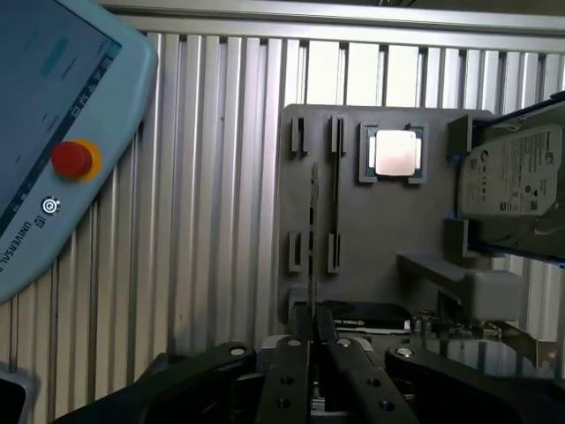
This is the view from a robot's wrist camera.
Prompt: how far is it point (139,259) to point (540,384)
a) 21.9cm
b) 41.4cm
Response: b

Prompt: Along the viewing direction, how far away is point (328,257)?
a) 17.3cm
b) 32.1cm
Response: b

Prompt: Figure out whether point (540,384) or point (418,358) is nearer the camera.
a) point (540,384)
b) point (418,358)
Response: b

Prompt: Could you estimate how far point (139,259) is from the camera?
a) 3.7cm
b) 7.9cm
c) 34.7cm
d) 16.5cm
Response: c

